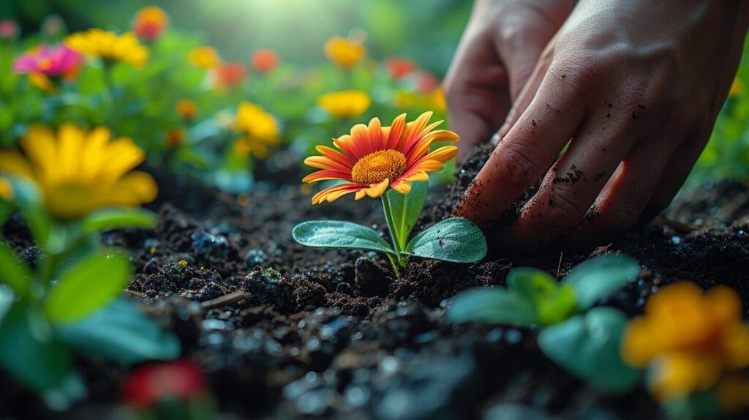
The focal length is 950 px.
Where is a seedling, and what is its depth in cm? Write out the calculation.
Position in the image: (562, 315)
Opposite edges: (461, 293), (621, 333)
Apparent size = sqrt((621 - 461)^2 + (333 - 293)^2) = 165 px
Actual size ≈ 6.4 cm
Depth = focal length * actual size / apparent size = 950 * 6.4 / 165 = 36.8 cm
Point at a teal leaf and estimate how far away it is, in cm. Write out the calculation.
Position in the image: (121, 335)
Opposite edges: (55, 326), (179, 343)
Apparent size = sqrt((179 - 55)^2 + (343 - 326)^2) = 125 px
Actual size ≈ 4.6 cm
Depth = focal length * actual size / apparent size = 950 * 4.6 / 125 = 35.0 cm
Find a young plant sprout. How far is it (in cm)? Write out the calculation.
Position in the image: (398, 192)
Opposite edges: (317, 147), (481, 257)
Apparent size = sqrt((481 - 317)^2 + (257 - 147)^2) = 197 px
Actual size ≈ 9.5 cm
Depth = focal length * actual size / apparent size = 950 * 9.5 / 197 = 45.8 cm
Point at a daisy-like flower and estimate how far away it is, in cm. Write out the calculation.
Position in the image: (381, 157)
Opposite edges: (302, 180), (458, 136)
Apparent size = sqrt((458 - 302)^2 + (180 - 136)^2) = 162 px
Actual size ≈ 7.6 cm
Depth = focal length * actual size / apparent size = 950 * 7.6 / 162 = 44.6 cm
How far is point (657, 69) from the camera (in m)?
0.455
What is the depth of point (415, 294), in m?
0.450
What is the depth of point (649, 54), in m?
0.457
